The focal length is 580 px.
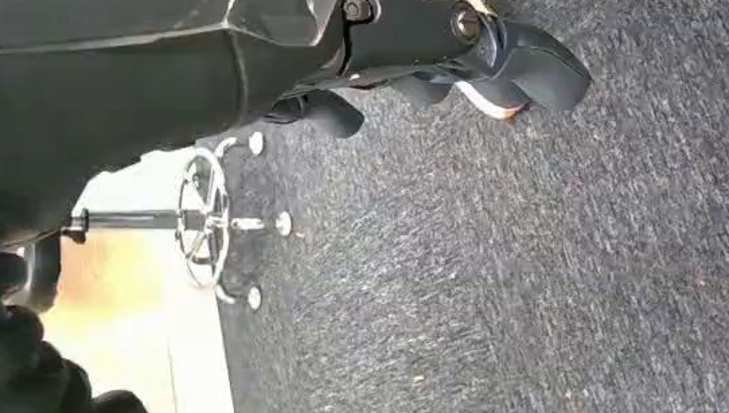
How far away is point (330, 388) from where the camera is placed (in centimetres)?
98.7

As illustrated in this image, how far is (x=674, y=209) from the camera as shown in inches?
20.82

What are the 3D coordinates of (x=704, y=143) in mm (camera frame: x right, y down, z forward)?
(316, -60, 509)

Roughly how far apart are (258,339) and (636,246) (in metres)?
0.824

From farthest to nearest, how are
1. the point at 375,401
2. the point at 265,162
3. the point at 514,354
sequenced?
1. the point at 265,162
2. the point at 375,401
3. the point at 514,354

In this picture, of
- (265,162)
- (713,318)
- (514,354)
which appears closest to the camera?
(713,318)

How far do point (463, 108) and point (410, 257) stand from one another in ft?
0.735

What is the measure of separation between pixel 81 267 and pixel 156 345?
212 mm

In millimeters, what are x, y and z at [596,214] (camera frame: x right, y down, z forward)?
(249, 8, 597)

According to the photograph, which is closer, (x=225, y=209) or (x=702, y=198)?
(x=702, y=198)

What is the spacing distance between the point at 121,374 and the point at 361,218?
0.623 metres

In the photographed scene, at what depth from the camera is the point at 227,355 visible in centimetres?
129.5

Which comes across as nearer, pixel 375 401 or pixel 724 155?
pixel 724 155

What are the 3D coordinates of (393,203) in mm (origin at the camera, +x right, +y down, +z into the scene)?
(45, -3, 866)

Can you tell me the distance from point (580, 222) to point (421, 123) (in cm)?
29.3

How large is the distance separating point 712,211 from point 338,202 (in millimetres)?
596

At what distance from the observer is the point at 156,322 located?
1250 mm

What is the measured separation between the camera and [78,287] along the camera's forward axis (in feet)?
3.947

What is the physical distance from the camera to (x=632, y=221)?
22.18 inches

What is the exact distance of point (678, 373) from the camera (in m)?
0.518

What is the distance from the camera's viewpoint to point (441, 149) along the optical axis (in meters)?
0.788

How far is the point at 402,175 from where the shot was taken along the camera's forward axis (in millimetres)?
852

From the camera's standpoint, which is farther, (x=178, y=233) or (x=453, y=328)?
(x=178, y=233)
